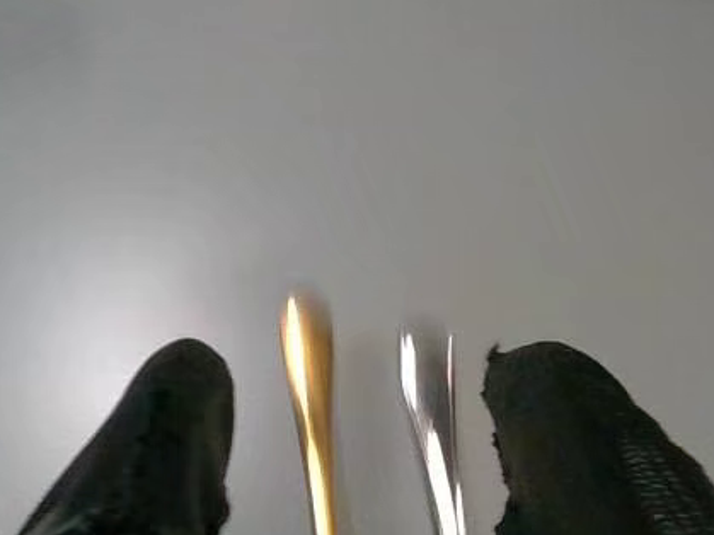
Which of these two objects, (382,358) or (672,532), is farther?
(382,358)

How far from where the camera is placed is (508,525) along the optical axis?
3.38 inches

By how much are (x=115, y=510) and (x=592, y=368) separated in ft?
0.192

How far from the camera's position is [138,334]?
0.738ft

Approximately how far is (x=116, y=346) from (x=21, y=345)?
0.029 metres

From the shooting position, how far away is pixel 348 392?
0.765 feet

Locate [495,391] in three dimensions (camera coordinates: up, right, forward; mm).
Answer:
(-18, 20, 100)

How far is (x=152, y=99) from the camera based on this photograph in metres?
0.302

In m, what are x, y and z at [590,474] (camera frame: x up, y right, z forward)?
(-0.021, 0.024, 0.070)

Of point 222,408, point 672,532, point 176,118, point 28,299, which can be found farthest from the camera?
point 176,118

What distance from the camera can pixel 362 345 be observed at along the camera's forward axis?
0.810ft

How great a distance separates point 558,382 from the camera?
0.272 ft

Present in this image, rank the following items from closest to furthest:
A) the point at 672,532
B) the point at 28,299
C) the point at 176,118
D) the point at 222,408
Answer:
the point at 672,532
the point at 222,408
the point at 28,299
the point at 176,118

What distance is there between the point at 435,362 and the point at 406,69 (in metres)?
0.182

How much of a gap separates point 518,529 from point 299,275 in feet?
0.608

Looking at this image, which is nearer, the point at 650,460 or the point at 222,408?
the point at 650,460

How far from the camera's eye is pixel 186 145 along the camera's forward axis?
0.947 feet

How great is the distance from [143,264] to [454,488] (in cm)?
13.2

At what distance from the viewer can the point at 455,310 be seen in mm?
269

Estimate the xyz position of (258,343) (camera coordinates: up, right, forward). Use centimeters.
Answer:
(-2.6, -3.4, 23.5)

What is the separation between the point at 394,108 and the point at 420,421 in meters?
0.171

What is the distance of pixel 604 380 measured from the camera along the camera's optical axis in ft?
0.278
